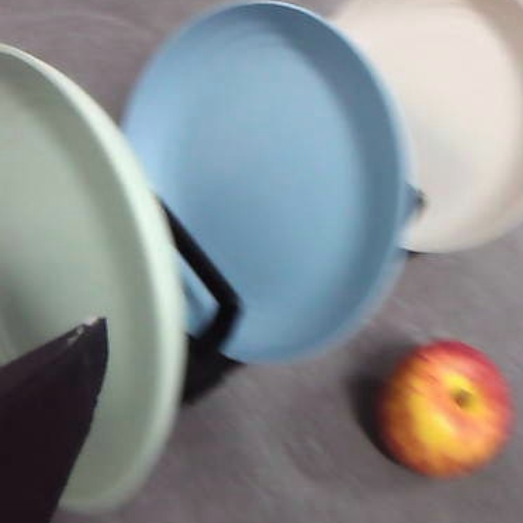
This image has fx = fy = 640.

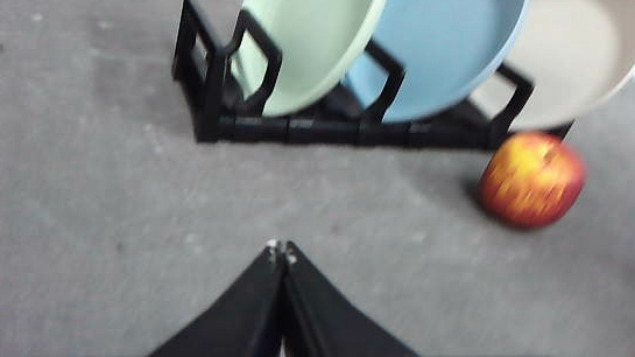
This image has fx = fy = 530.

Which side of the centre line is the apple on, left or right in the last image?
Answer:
right
